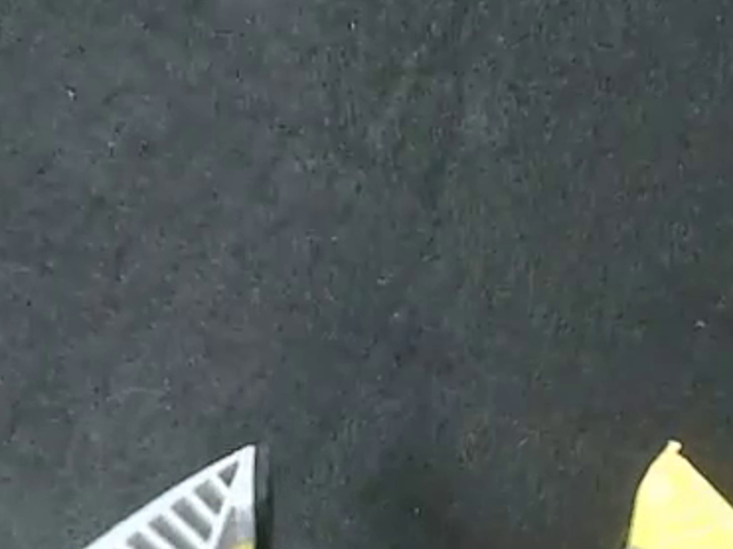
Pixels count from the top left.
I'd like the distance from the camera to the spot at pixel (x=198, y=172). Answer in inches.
7.5
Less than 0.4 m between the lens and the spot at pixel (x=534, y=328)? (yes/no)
yes
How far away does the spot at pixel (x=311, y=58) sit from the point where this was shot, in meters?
0.202
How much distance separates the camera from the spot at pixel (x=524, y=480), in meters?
0.186
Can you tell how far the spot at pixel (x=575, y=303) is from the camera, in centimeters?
19.8
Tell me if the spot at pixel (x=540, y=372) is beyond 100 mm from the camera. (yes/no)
yes
